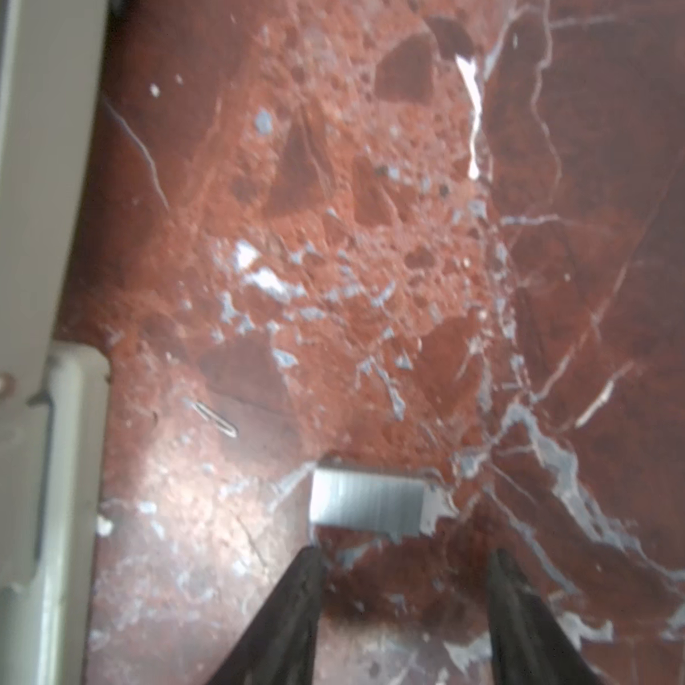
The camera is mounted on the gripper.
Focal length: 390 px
Taken left-right from the claw, the single strip located at (368, 503) is located 0.7cm to the left.
The planar move that aligns the end effector with the opened-flat stapler located at (15, 285) is 7.0cm to the left and 6.5cm up.
Looking through the wrist camera, the vertical separation between the gripper's forward line and the single strip located at (368, 503) is 1.1cm up.
To be level with the opened-flat stapler located at (15, 285), the gripper must still advance 0.8cm.
